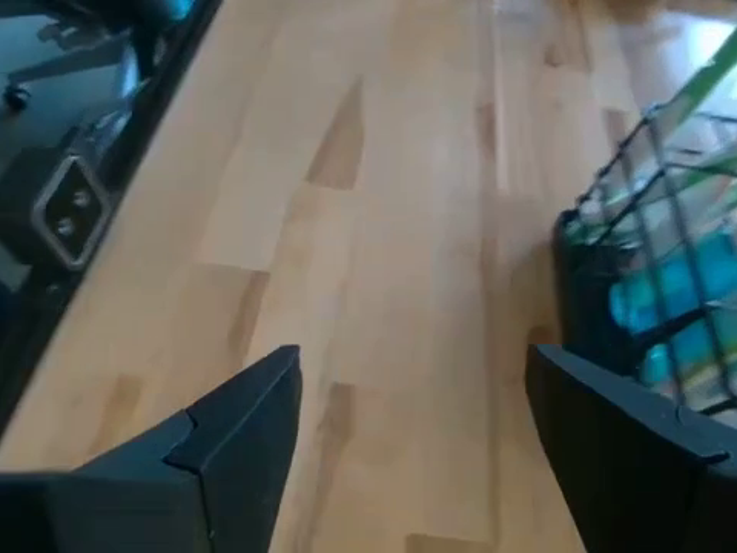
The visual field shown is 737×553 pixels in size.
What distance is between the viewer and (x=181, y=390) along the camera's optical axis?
240 millimetres

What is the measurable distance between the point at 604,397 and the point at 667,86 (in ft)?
1.448

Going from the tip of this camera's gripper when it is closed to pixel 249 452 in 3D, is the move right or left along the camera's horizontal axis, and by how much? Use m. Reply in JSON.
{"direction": "left", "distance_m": 0.029}

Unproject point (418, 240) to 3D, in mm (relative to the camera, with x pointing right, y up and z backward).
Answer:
(30, 22, -302)

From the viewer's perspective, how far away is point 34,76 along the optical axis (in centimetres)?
130.2

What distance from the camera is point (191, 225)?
0.947ft

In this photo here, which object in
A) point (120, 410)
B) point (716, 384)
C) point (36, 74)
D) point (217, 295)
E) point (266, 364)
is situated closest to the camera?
point (266, 364)

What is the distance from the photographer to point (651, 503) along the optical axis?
65mm

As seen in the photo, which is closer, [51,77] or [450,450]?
[450,450]

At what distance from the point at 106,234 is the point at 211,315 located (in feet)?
0.263

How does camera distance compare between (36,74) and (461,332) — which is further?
(36,74)

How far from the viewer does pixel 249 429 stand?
0.071 m

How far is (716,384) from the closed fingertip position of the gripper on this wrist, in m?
0.128

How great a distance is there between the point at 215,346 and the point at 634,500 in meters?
0.218

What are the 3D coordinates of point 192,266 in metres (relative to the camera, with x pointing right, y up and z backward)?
(-0.097, 0.006, -0.274)

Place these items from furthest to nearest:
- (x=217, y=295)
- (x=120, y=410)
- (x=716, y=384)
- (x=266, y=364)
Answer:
(x=217, y=295) > (x=120, y=410) > (x=716, y=384) > (x=266, y=364)

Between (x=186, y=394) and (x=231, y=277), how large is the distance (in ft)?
0.220

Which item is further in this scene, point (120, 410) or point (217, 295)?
point (217, 295)

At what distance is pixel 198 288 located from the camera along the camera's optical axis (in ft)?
0.881

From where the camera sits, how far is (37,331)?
0.806 ft

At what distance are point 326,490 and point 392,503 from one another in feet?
0.101

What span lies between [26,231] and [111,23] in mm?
883

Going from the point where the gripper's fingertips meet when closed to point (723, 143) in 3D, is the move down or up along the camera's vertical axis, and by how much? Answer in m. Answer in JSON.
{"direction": "up", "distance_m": 0.080}

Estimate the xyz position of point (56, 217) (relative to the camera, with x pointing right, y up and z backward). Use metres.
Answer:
(-0.148, 0.028, -0.234)

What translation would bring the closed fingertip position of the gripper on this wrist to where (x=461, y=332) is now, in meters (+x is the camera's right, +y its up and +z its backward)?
(0.039, -0.013, -0.165)

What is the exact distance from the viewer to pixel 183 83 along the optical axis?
1.140 ft

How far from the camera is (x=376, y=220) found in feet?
1.006
